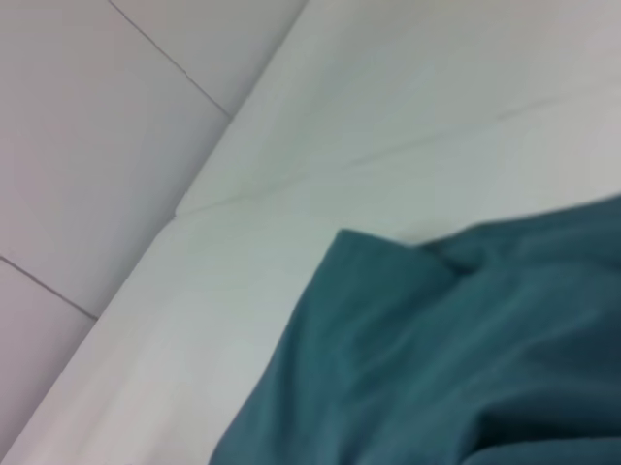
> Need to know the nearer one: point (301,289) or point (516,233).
point (516,233)
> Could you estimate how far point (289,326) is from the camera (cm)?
42.1
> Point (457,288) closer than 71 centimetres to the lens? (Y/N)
Y.
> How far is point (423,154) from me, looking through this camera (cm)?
46.7
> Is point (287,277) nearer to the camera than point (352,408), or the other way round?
point (352,408)
